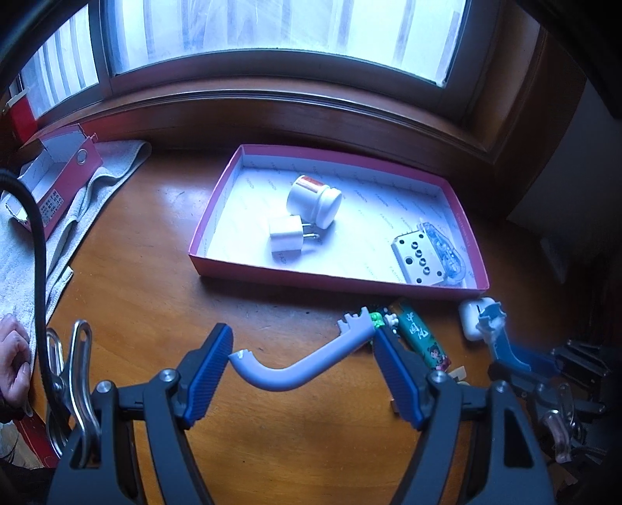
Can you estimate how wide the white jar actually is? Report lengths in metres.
0.05
